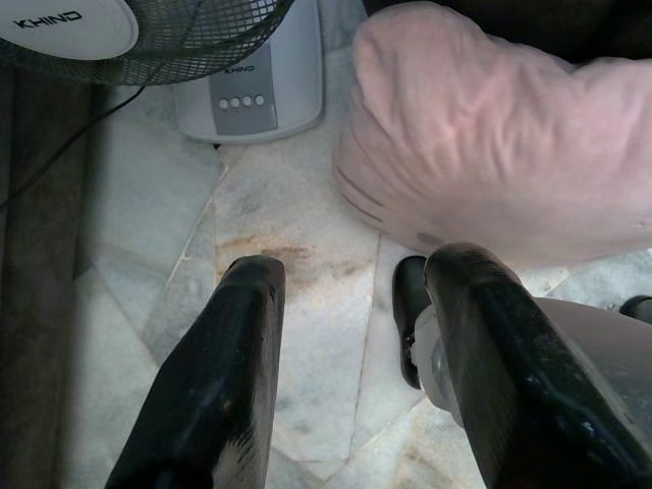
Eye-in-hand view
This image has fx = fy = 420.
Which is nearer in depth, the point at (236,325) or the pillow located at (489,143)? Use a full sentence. Looking at the point at (236,325) and the pillow located at (489,143), the camera sits closer to the point at (236,325).
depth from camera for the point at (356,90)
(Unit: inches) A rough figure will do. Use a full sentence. From the viewpoint of this photo, the point at (356,90) is 15 in away.
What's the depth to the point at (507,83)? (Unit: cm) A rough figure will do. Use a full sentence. From the lens, the point at (507,83) is about 31 cm away.
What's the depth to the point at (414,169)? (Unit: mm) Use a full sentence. Relative to the camera, the point at (414,169) sits at a depth of 376 mm.
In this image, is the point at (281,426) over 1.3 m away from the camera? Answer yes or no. no
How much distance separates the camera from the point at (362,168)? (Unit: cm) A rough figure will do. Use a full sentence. Seen from the camera, the point at (362,168) lies at a depth of 43 cm.
